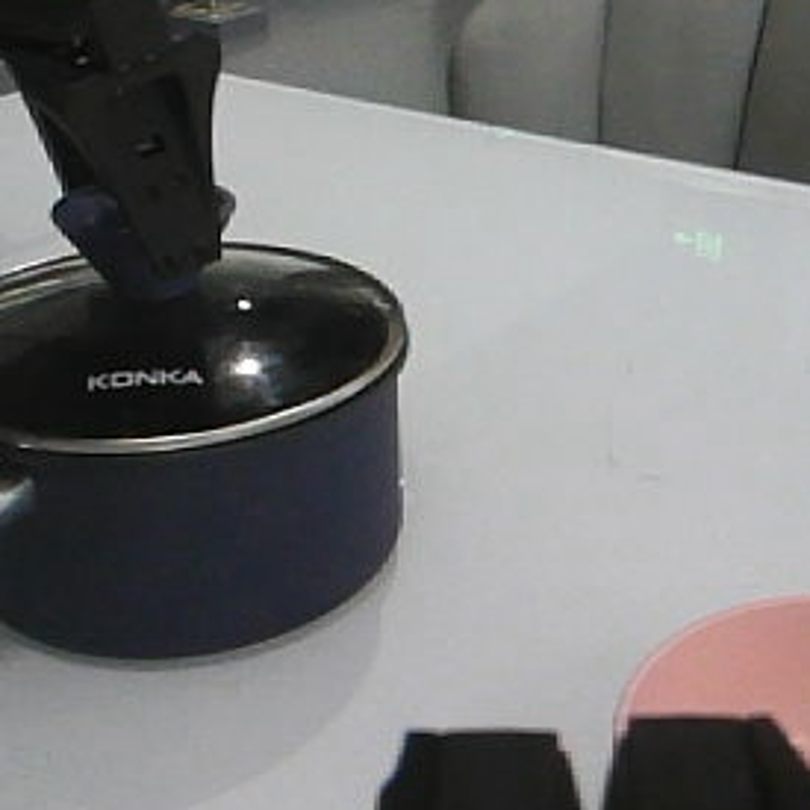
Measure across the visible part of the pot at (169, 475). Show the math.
Real size ≈ 13.4 cm
Opposite edges: (14, 272), (14, 625)
Size in the image = 625 - 272 = 353 px
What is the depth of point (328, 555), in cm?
50.5
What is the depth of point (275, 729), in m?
0.468
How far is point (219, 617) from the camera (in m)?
0.488
